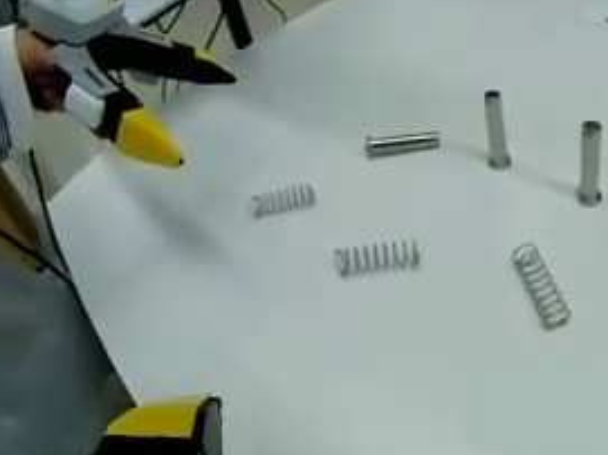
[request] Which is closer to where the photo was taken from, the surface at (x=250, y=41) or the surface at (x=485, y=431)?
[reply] the surface at (x=485, y=431)
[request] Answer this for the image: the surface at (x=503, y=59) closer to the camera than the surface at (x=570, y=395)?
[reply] no
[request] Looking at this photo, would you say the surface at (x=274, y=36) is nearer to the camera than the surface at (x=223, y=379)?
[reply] no
